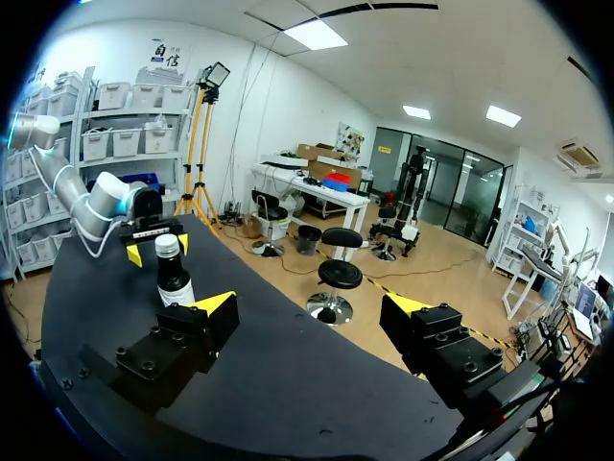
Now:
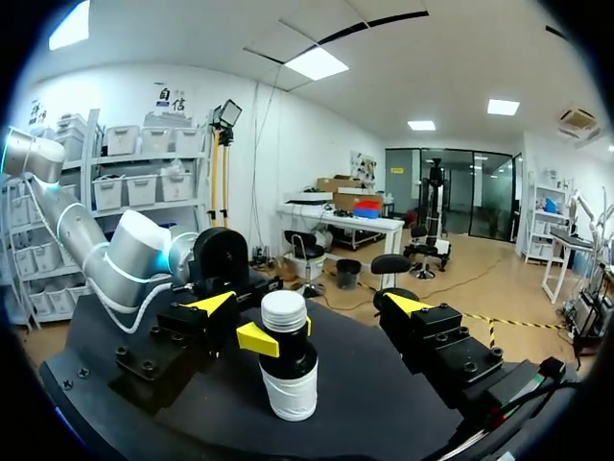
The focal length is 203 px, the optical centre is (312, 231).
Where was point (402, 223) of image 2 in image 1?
[370, 201]
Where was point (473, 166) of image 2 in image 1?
[462, 164]
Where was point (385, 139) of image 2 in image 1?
[378, 117]
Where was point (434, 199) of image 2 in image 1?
[409, 185]
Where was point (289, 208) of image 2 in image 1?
[263, 169]
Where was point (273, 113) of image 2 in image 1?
[265, 76]
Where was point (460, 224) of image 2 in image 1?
[438, 215]
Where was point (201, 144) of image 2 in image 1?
[187, 101]
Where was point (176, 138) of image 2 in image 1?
[163, 95]
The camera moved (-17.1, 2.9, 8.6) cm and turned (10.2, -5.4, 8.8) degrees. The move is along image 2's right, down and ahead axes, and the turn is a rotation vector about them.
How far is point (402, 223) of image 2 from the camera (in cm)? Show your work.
In image 1: (370, 201)
Lens distortion: too large to triangulate
Estimated depth ≈ 184.1 cm
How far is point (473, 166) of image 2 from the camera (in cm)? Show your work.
In image 1: (462, 164)
Lens distortion: too large to triangulate
Estimated depth ≈ 350.6 cm
